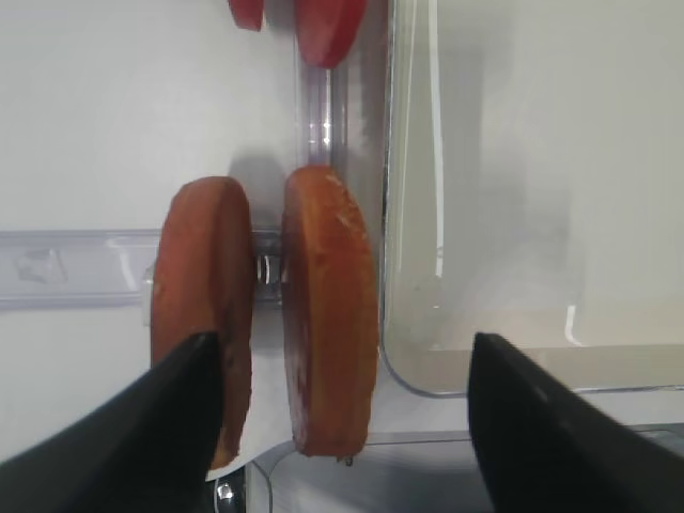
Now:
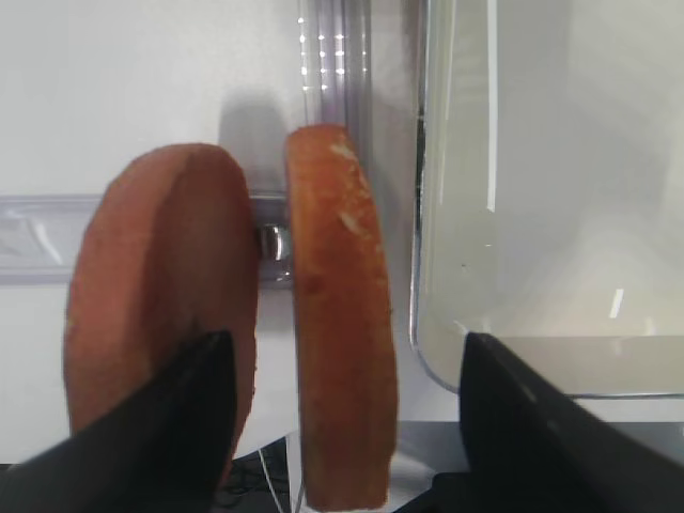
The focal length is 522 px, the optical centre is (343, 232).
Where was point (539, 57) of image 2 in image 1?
[469, 128]
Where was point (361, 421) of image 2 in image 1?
[353, 353]
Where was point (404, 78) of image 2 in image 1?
[372, 140]
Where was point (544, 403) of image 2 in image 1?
on the gripper
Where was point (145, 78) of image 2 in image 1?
[173, 135]
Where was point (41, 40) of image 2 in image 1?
[92, 103]
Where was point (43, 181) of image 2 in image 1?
[77, 215]
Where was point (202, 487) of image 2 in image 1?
on the gripper
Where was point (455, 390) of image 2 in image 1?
[415, 389]
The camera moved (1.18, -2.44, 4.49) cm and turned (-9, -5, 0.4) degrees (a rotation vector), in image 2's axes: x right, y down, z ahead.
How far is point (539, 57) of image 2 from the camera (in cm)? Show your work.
Match in image 1: (469, 128)
Lens distortion: small
Corrected for the turn = (469, 128) rotated by (9, 5, -0.4) degrees = (524, 34)
Disparity in y = 34 - 57 = -23 px
Pixels from centre = 34 - 232 = -198 px
Depth = (focal length * move down - pixels from centre * move ahead) / disparity = (522 * (-2.44) - (-198) * 4.49) / (-23) = (-1273.68 - (-889.02)) / (-23) = -384.66 / (-23) = 16.7 cm
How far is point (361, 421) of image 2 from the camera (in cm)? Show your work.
Match in image 1: (353, 353)
Lens distortion: small
Corrected for the turn = (353, 353) rotated by (9, 5, -0.4) degrees = (399, 269)
Disparity in y = 269 - 421 = -152 px
Pixels from centre = 269 - 232 = 37 px
Depth = (focal length * move down - pixels from centre * move ahead) / disparity = (522 * (-2.44) - 37 * 4.49) / (-152) = (-1273.68 - 166.13) / (-152) = -1439.81 / (-152) = 9.5 cm
